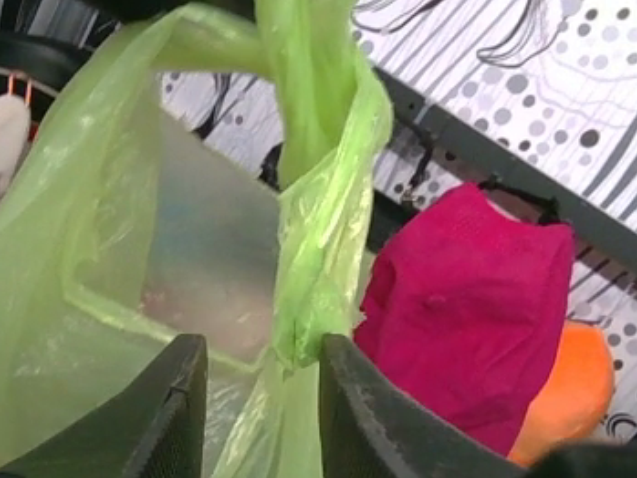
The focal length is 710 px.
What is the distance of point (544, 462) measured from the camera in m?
0.04

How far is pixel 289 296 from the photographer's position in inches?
5.64

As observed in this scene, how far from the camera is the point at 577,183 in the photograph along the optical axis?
65.0cm

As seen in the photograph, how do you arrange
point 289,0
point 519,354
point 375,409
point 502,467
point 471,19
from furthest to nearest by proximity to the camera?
point 471,19 → point 519,354 → point 289,0 → point 375,409 → point 502,467

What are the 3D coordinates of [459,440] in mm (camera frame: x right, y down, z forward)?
(17, 25, 89)

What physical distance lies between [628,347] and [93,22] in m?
0.67

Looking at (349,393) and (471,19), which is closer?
(349,393)

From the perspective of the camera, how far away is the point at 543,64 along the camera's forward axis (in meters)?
0.65

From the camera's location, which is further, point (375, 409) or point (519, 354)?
point (519, 354)

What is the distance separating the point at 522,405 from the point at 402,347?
10.4 cm

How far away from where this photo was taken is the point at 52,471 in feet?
0.25

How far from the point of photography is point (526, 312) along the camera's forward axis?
53.8 centimetres

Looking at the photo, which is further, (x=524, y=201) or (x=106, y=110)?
(x=524, y=201)

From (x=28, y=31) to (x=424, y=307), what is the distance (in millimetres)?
600

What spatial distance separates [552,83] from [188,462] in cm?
61.1

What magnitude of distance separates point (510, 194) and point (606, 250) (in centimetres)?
9.2

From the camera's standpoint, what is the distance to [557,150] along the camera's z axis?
0.66 m

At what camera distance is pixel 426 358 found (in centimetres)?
56.4

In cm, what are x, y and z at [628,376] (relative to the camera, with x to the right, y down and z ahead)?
(27.5, 12.3, 64.8)

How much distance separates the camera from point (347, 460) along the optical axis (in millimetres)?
84

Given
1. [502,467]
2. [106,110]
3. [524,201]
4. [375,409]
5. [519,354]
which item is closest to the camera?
[502,467]

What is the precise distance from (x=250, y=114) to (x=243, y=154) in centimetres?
4.4

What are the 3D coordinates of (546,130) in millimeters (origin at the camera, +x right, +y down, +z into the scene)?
(203, -97, 657)
